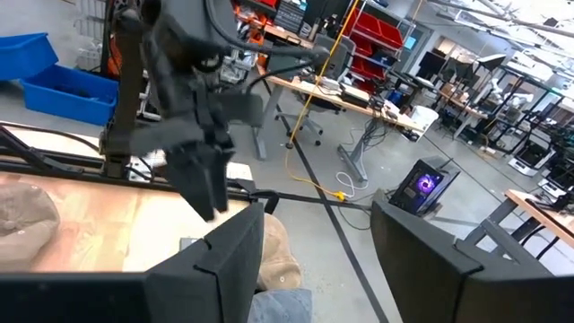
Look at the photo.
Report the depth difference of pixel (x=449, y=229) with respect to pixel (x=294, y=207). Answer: 0.67 metres
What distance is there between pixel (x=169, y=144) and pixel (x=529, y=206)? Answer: 2.54 metres
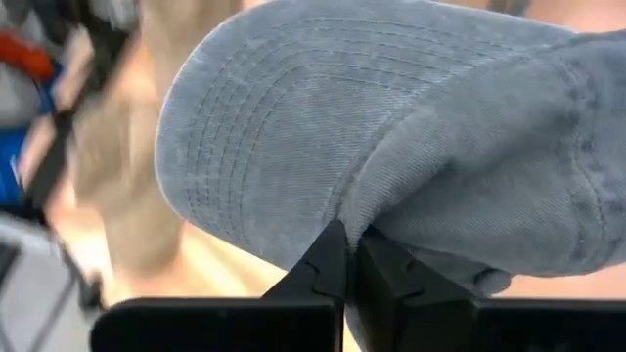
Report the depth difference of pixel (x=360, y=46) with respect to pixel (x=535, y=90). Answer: 0.02 metres
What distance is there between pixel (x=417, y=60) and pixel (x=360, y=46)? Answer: 0.02 metres
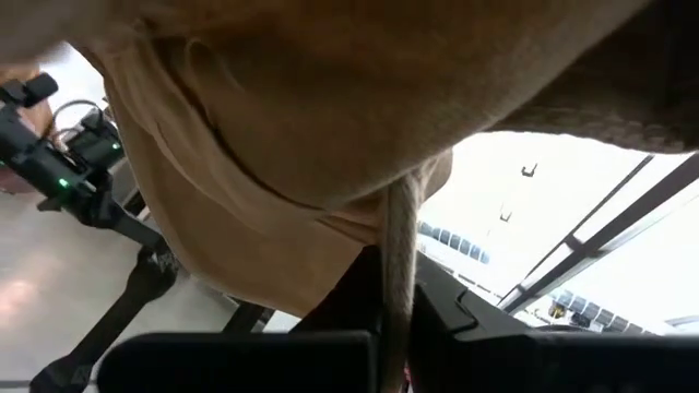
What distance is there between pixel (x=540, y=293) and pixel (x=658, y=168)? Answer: 1.73 metres
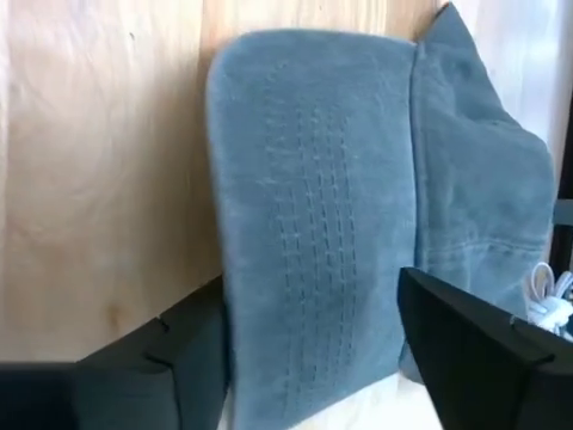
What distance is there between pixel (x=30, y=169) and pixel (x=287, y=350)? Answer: 0.08 metres
